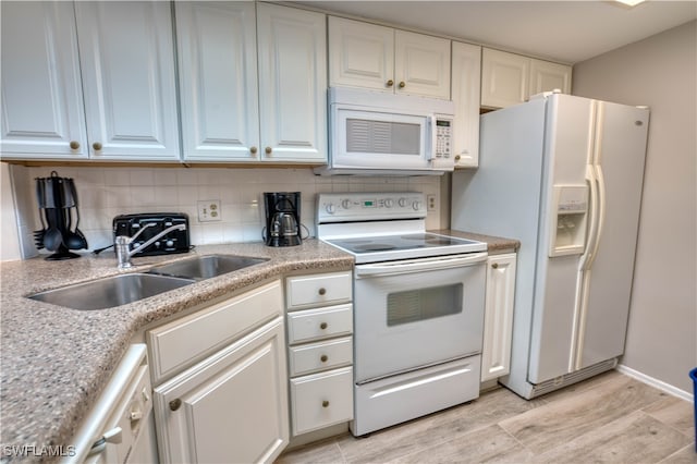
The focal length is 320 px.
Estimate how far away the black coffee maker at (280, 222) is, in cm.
172.9
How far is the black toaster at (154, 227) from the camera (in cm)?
155.9
